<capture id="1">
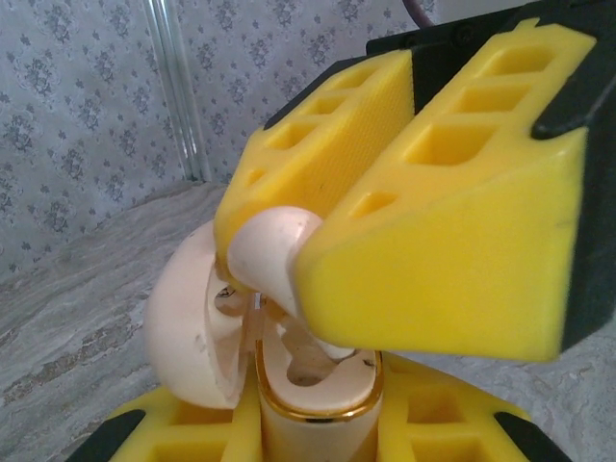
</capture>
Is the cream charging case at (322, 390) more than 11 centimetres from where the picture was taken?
No.
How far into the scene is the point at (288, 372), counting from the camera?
6.9 centimetres.
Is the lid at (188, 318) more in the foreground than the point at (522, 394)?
Yes.
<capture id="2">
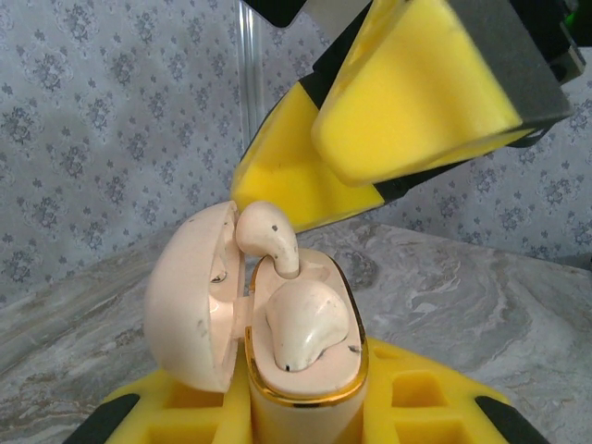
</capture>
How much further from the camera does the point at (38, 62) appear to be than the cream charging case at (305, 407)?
43.8 centimetres.
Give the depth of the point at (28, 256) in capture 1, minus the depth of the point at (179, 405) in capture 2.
47.2 centimetres.
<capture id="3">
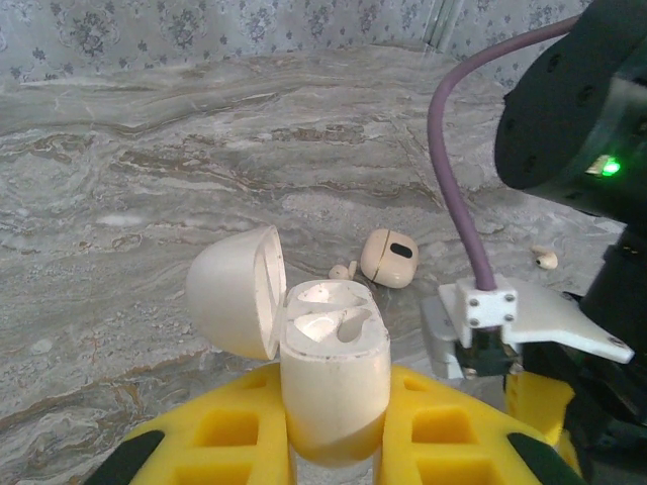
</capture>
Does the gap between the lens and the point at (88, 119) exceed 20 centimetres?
Yes.
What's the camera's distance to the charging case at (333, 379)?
6.3 centimetres.
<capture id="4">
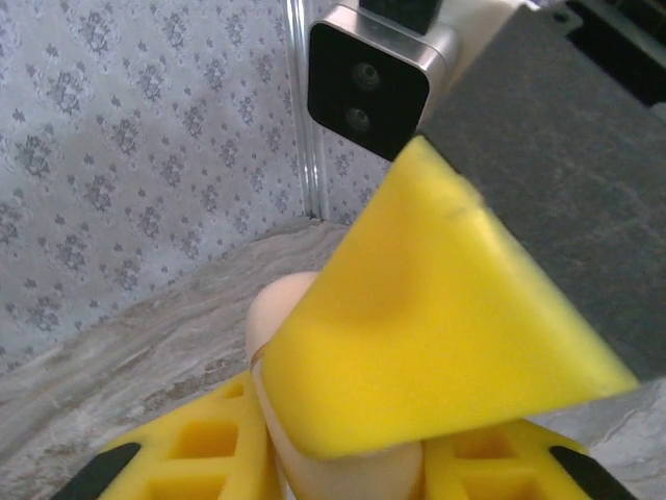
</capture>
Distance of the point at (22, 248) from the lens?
49.7 centimetres.
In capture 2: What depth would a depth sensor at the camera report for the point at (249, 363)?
6.8 centimetres.
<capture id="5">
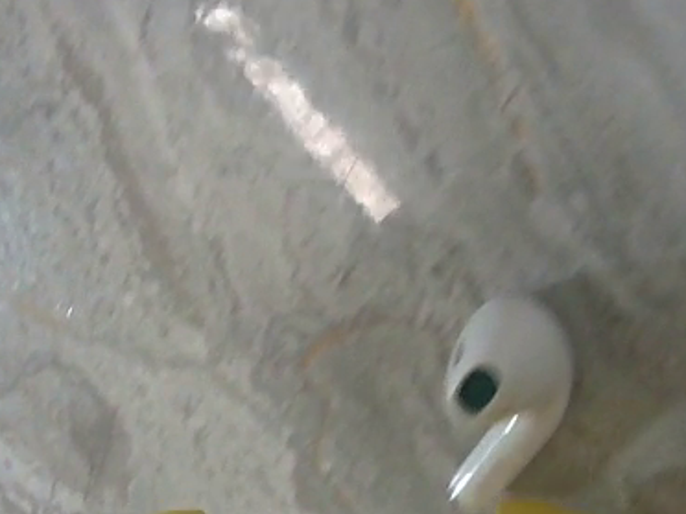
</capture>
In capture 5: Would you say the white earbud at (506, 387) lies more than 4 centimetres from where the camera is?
Yes.
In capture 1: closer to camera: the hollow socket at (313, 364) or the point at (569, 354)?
The hollow socket at (313, 364).
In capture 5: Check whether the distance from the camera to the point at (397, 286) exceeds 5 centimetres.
Yes.
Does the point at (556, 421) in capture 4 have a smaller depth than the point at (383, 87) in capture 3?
Yes.
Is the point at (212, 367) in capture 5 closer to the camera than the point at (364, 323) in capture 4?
No.
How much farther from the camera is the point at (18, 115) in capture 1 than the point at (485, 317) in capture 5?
42.6 centimetres.
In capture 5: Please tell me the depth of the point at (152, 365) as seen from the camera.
11.9 centimetres.
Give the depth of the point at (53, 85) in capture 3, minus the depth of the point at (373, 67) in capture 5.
35.0 centimetres.
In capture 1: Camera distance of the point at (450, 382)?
7.5 centimetres.
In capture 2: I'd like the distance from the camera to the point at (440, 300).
50.8 centimetres.
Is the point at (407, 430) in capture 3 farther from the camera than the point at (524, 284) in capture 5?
No.
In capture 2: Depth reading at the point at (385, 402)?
6.7 centimetres.
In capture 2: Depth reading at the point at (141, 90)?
64.0 centimetres.
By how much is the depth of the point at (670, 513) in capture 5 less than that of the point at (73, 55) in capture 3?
38.0 centimetres.
